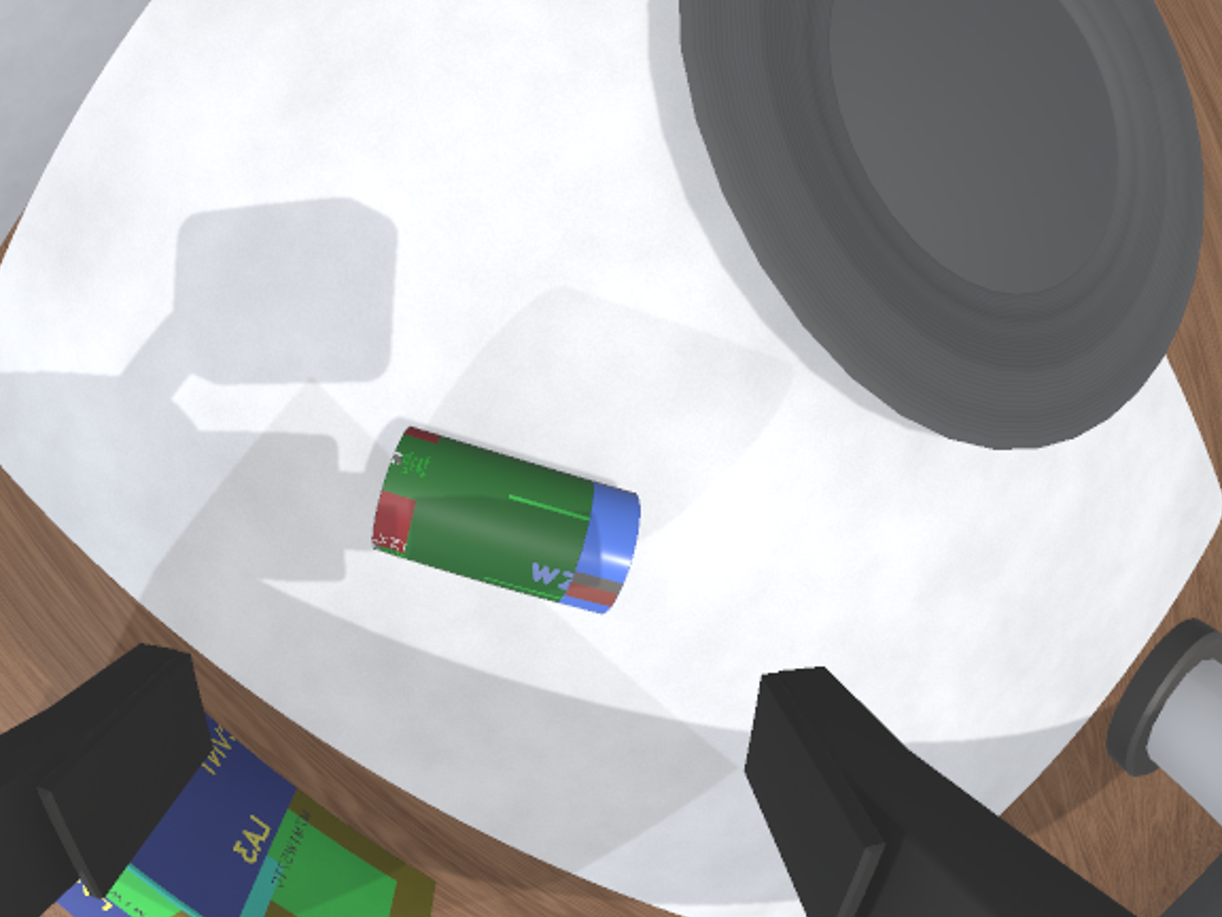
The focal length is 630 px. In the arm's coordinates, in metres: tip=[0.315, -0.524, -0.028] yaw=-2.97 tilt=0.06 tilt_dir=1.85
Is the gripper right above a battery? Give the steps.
Battery: pixel (505, 521)
Where the gripper would land: (497, 535)
Gap right in the image ~ 0.001 m
Gap up in the image ~ 0.003 m
Image right, in the arm's axes = (cos(yaw), sin(yaw)) = (cos(-2.97), sin(-2.97)) = (-0.985, -0.171)
Image up, in the arm's axes = (-sin(yaw), cos(yaw)) = (0.171, -0.985)
Move = gap right * image right + gap up * image up = 0.001 * (-0.985, -0.171) + 0.003 * (0.171, -0.985) = (0.000, -0.003) m
New position = tip + move = (0.315, -0.524) + (0.000, -0.003) = (0.315, -0.527) m
Distance to move = sqrt(0.000**2 + (-0.003)**2) = 0.003 m
Lined up (within 0.02 m)? 0.003 < 0.02, so yes
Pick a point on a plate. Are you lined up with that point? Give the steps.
Plate: pixel (953, 153)
Where the gripper would land: (497, 535)
Gap right in the image ~ 0.134 m
Gap up in the image ~ 0.105 m
Image right, in the arm's axes = (cos(yaw), sin(yaw)) = (cos(-2.97), sin(-2.97)) = (-0.985, -0.171)
Image up, in the arm's axes = (-sin(yaw), cos(yaw)) = (0.171, -0.985)
Move = gap right * image right + gap up * image up = 0.134 * (-0.985, -0.171) + 0.105 * (0.171, -0.985) = (-0.114, -0.126) m
New position = tip + move = (0.315, -0.524) + (-0.114, -0.126) = (0.201, -0.650) m
Distance to move = sqrt((-0.114)**2 + (-0.126)**2) = 0.170 m
Lined up (within 0.02 m)? 0.170 >= 0.02, so no
